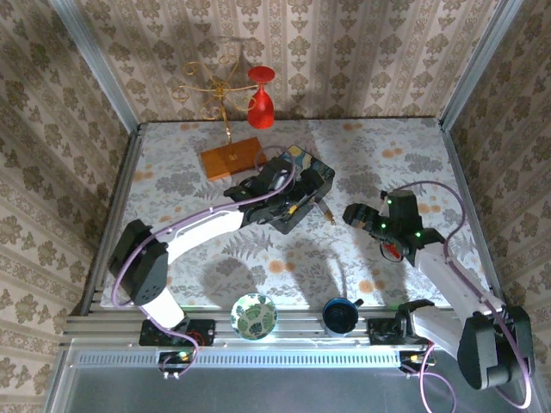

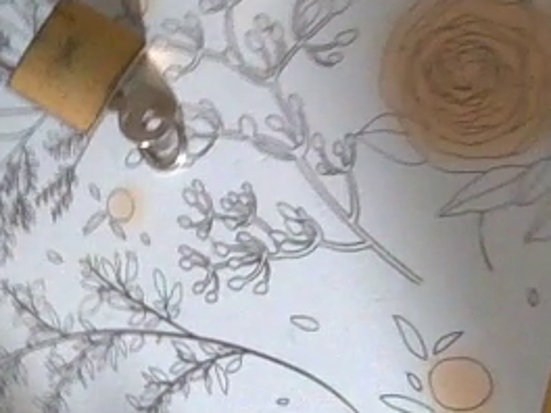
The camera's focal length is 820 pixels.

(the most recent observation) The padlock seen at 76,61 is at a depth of 20.3cm.
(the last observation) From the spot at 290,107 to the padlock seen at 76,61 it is 5.6cm.
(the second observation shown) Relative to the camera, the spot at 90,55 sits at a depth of 20.3cm.
